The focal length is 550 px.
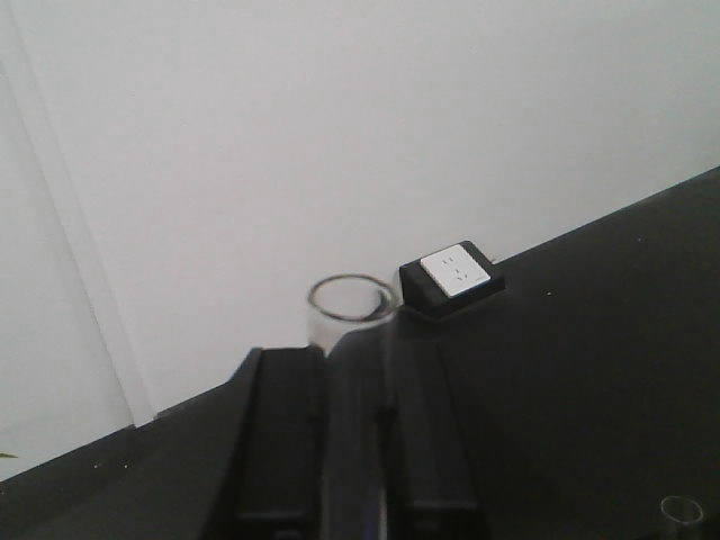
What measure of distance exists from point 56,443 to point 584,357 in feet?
2.177

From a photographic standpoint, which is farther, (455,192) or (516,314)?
(455,192)

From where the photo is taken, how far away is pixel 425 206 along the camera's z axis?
2.968 feet

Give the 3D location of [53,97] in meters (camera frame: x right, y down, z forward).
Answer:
(-0.324, -0.163, 0.618)

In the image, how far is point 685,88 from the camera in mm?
1174

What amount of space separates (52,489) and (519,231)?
32.14 inches

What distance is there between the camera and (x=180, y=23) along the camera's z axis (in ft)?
2.196

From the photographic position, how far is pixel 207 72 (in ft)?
2.281

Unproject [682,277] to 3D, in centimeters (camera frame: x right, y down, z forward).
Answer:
(50.2, 4.9, 83.8)

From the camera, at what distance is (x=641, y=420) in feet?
1.896

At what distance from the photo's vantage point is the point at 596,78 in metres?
1.037

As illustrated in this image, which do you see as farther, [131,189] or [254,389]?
[131,189]

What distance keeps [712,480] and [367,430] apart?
534 millimetres

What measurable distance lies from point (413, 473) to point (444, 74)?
2.812ft

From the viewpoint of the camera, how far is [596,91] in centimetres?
104.4

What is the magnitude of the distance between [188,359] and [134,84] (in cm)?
36.0

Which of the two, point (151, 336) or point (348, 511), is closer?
point (348, 511)

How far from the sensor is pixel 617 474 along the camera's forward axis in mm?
517

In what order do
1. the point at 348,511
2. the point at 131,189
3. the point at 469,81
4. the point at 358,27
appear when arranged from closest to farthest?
1. the point at 348,511
2. the point at 131,189
3. the point at 358,27
4. the point at 469,81

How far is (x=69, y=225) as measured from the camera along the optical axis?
648mm

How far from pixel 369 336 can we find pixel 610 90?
111.8 centimetres

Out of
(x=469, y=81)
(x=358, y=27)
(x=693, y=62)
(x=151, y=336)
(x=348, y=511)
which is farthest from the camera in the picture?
(x=693, y=62)

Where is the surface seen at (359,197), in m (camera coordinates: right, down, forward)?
(0.019, -0.072, 0.840)
